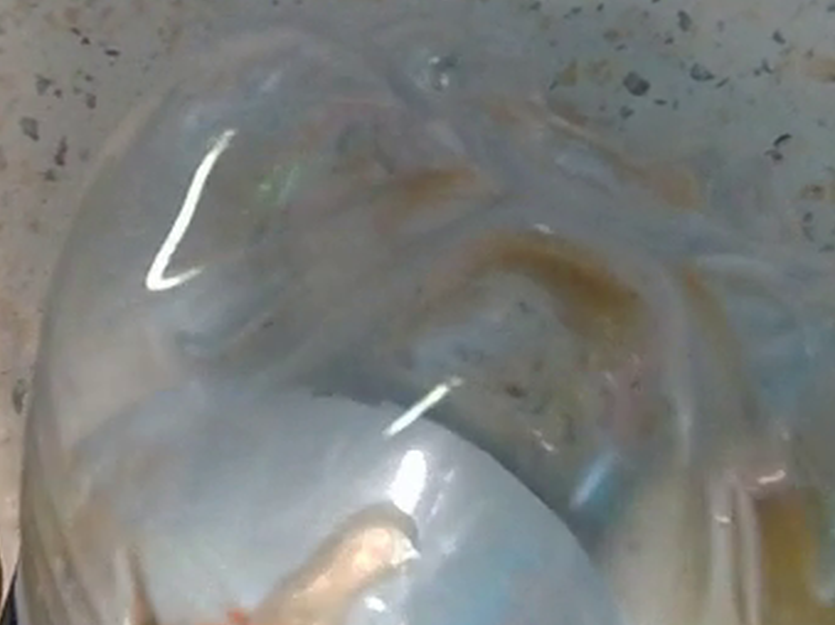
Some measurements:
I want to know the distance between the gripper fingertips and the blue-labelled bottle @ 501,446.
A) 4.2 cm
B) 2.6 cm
B) 2.6 cm
